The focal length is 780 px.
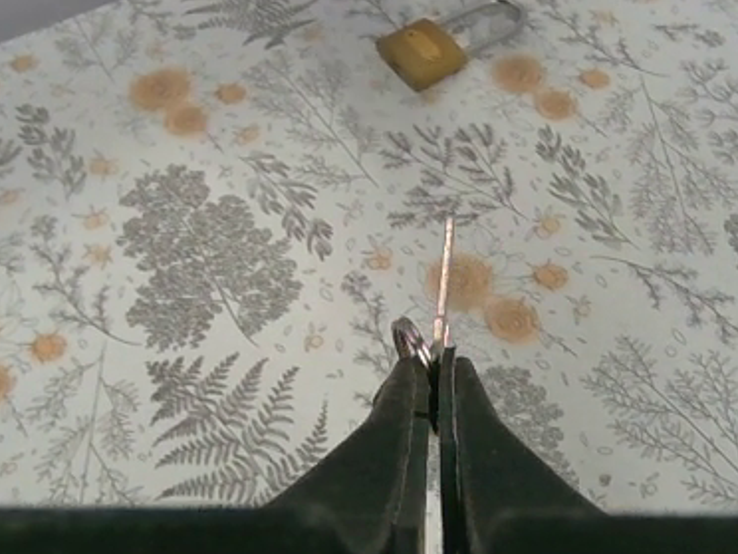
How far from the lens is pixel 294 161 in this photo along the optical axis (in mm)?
540

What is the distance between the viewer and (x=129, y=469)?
435 millimetres

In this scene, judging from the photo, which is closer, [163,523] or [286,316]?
[163,523]

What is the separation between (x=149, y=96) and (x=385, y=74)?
17.5cm

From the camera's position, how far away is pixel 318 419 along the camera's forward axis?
1.433 ft

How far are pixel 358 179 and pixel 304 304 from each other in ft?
0.327

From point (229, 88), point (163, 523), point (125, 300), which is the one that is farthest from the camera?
point (229, 88)

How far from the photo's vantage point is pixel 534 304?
0.458 m

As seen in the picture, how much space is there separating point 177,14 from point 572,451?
18.10 inches

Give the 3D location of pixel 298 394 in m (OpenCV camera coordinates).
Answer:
(-0.039, 0.066, 0.447)

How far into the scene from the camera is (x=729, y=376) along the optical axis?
41.9 centimetres

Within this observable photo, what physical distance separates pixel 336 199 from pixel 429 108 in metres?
0.100

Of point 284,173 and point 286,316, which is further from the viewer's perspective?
point 284,173

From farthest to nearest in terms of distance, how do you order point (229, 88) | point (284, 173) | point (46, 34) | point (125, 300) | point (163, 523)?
point (46, 34) > point (229, 88) > point (284, 173) > point (125, 300) > point (163, 523)

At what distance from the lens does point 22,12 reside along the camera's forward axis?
26.80 inches

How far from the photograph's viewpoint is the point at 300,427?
1.430 ft

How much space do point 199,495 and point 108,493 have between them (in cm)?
5.0

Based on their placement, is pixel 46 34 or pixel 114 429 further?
pixel 46 34

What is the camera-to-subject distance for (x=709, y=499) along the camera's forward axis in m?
0.385

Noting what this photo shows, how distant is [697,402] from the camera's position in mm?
414

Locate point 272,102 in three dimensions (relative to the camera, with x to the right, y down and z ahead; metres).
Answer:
(-0.069, -0.126, 0.573)

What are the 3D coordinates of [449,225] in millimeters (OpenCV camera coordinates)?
(51, -32, 486)

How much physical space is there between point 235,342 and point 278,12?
11.52 inches
